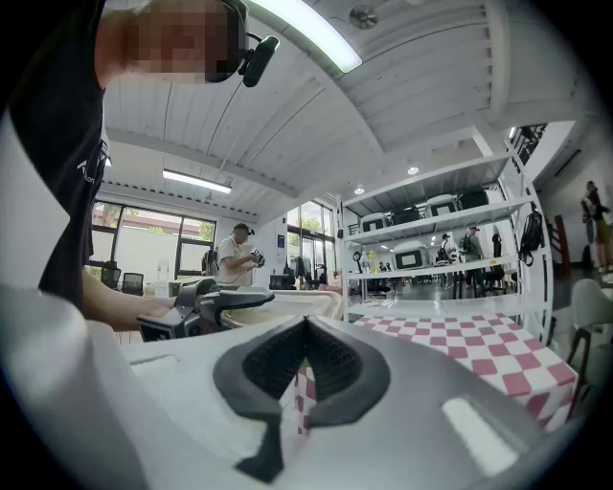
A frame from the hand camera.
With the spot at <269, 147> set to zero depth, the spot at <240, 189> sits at 1.2 metres.
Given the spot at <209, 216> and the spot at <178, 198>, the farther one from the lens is the spot at <209, 216>.
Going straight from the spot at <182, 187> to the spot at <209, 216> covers 1.3 metres.
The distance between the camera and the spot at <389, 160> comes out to 2.1 metres.
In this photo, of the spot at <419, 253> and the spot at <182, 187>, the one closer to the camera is the spot at <419, 253>.
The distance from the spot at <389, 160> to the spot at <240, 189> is 3.3 metres.
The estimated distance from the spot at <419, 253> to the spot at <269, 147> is 2.6 metres.
